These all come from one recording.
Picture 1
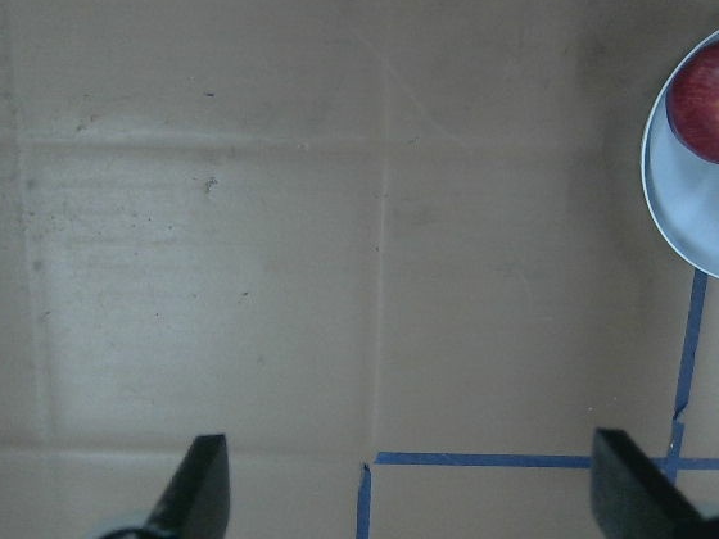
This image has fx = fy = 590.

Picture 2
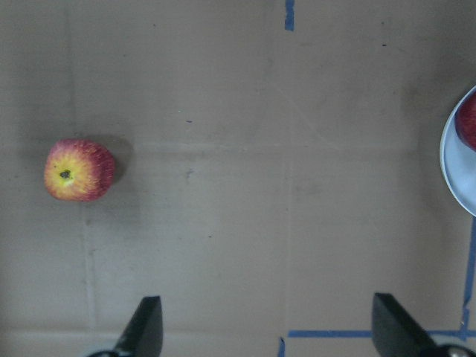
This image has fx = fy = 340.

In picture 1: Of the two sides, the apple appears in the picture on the right.
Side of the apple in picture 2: left.
